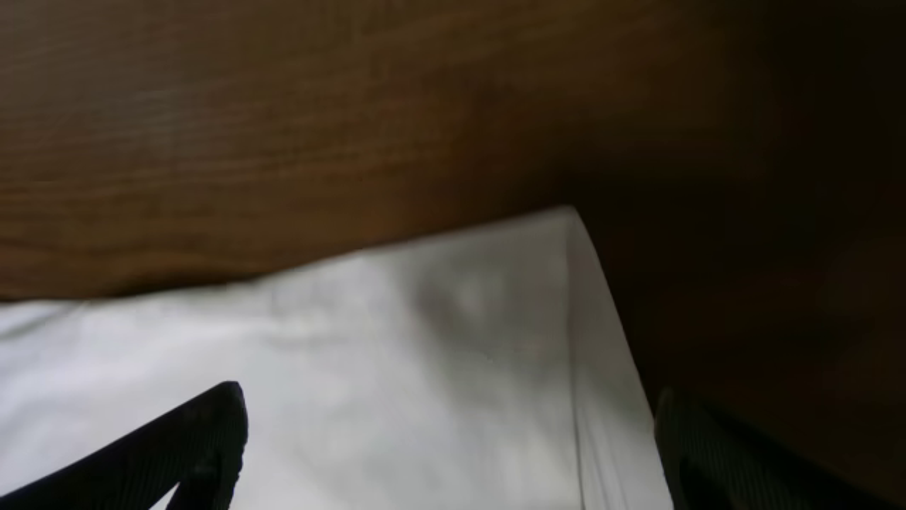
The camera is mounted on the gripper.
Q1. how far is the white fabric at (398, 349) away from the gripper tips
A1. 6.1 centimeters

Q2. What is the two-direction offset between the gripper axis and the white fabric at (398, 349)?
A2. left: 1.7 centimeters / down: 2.2 centimeters

